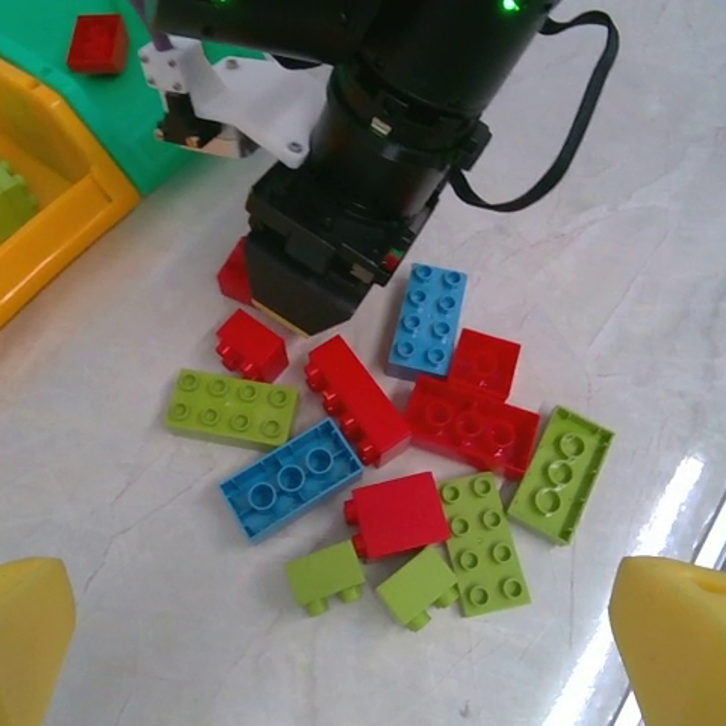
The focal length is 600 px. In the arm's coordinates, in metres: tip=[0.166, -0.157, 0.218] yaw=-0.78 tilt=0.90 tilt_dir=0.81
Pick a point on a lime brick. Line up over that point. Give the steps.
Lime brick: pixel (554, 490)
Where the gripper would land: (347, 626)
Error right in the image ≈ 0.102 m
Error up in the image ≈ 0.059 m
Image right, in the arm's axes = (cos(yaw), sin(yaw)) = (cos(-0.78), sin(-0.78)) = (0.711, -0.703)
Image up, in the arm's axes = (-sin(yaw), cos(yaw)) = (0.703, 0.711)
Move = error right * image right + error up * image up = 0.102 * (0.711, -0.703) + 0.059 * (0.703, 0.711) = (0.114, -0.030) m
Goal = tip + move = (0.166, -0.157) + (0.114, -0.030) = (0.280, -0.187) m
Length of the move = sqrt(0.114^2 + (-0.030)^2) = 0.118 m
Already lined up (within 0.02 m)? 0.118 >= 0.02, so no
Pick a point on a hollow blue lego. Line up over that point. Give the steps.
Hollow blue lego: pixel (316, 465)
Where the gripper would land: (347, 626)
Error right in the image ≈ -0.014 m
Error up in the image ≈ 0.072 m
Image right, in the arm's axes = (cos(yaw), sin(yaw)) = (cos(-0.78), sin(-0.78)) = (0.711, -0.703)
Image up, in the arm's axes = (-sin(yaw), cos(yaw)) = (0.703, 0.711)
Move = error right * image right + error up * image up = -0.014 * (0.711, -0.703) + 0.072 * (0.703, 0.711) = (0.041, 0.061) m
Goal = tip + move = (0.166, -0.157) + (0.041, 0.061) = (0.207, -0.096) m
Length of the move = sqrt(0.041^2 + 0.061^2) = 0.073 m
Already lined up (within 0.02 m)? 0.073 >= 0.02, so no
